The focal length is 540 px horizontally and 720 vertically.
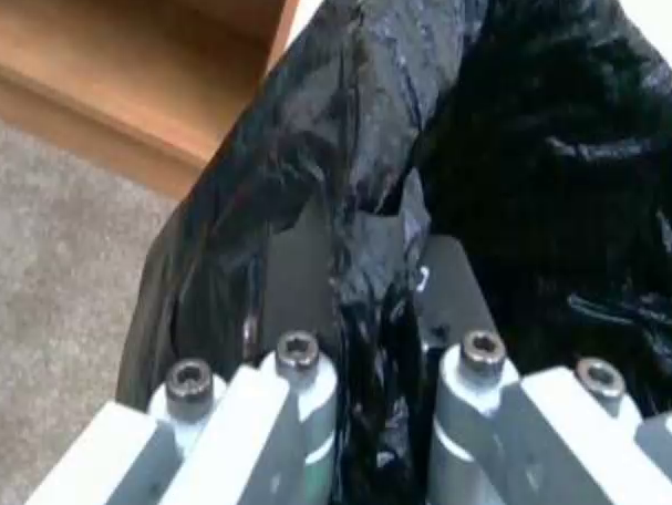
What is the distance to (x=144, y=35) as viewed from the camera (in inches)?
28.73

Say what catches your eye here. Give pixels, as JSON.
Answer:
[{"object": "black bag", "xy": [483, 141]}]

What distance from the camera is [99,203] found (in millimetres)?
613

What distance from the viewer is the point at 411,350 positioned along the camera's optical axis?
102 mm

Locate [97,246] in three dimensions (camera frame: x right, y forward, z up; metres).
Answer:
(-0.260, 0.577, 0.005)

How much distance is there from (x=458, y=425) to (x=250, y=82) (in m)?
0.725

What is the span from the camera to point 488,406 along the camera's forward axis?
90 millimetres

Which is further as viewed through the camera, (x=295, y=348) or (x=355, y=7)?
(x=355, y=7)

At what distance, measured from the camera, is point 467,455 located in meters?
0.095

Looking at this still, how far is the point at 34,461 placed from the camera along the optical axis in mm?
427

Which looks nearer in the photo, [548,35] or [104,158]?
[548,35]

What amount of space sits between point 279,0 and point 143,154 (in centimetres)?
31.7

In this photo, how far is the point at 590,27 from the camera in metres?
0.198

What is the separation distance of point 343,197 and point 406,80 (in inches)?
1.14

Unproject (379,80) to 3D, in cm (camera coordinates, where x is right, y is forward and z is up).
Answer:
(1.0, 12.0, 2.9)

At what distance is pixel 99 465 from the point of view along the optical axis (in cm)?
7.2

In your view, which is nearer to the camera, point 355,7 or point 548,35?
point 355,7

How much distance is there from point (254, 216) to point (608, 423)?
0.245 feet
